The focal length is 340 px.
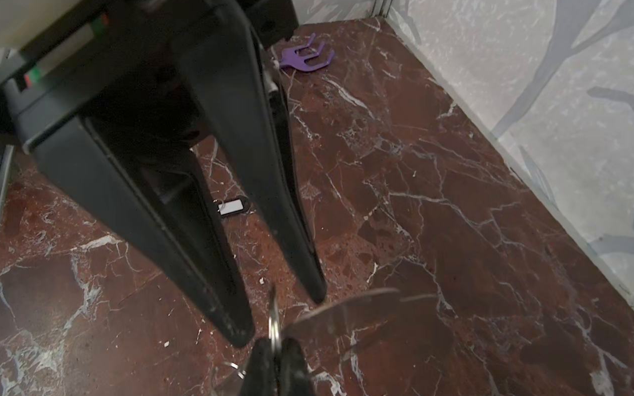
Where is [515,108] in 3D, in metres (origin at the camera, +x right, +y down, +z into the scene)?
(0.313, -0.138, 0.577)

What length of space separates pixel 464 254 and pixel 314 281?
408 millimetres

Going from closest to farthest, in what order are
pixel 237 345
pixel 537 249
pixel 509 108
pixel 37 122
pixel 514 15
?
pixel 37 122 → pixel 237 345 → pixel 537 249 → pixel 514 15 → pixel 509 108

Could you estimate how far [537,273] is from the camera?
0.469m

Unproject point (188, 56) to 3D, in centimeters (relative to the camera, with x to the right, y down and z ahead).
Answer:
(-3.3, -3.4, 8.0)

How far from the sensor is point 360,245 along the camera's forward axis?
0.441 m

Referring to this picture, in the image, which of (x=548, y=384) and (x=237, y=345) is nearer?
(x=237, y=345)

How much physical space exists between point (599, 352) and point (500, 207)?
174 mm

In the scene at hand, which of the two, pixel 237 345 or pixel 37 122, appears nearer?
pixel 37 122

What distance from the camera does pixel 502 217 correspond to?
50.7 cm

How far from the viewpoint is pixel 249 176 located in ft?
0.290

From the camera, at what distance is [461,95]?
663 millimetres

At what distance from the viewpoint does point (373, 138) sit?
1.788ft

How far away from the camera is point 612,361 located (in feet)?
1.403

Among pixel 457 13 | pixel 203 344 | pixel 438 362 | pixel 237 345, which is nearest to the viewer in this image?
pixel 237 345

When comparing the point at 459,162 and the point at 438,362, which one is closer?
the point at 438,362

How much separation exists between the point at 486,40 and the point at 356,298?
1.550 feet

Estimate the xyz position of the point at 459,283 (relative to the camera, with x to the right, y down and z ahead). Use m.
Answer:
(0.165, 0.092, 0.441)

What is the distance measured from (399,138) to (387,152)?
0.039 m

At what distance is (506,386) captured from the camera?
39.1 cm

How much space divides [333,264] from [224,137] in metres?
0.350

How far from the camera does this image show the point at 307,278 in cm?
9.9

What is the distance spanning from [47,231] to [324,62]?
508 millimetres
